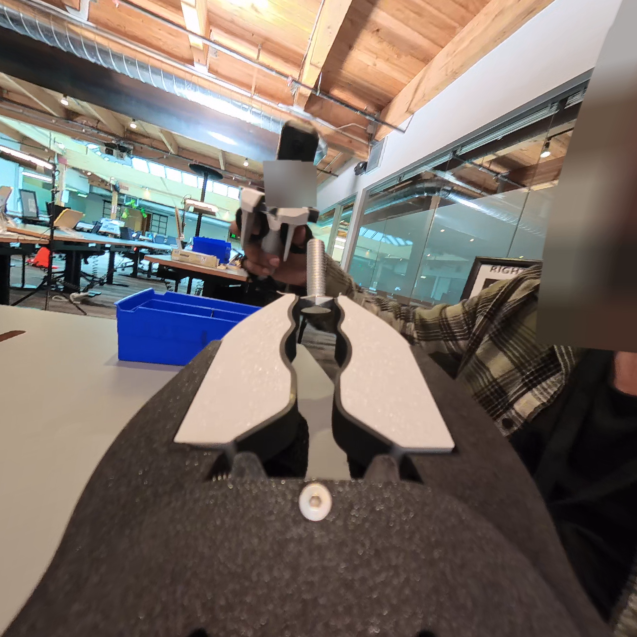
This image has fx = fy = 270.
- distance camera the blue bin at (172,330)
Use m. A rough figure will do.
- 0.47 m
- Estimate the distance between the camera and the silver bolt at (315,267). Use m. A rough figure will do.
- 0.13 m
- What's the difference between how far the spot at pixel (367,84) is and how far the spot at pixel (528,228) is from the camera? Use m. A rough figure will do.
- 0.70 m
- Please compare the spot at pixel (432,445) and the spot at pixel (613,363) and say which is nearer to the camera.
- the spot at pixel (432,445)
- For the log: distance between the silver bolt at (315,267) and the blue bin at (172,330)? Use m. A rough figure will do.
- 0.43 m
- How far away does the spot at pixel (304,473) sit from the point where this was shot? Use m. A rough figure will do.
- 0.30 m
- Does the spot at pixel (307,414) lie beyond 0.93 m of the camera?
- nope
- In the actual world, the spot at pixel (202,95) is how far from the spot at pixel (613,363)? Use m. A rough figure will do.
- 4.22 m
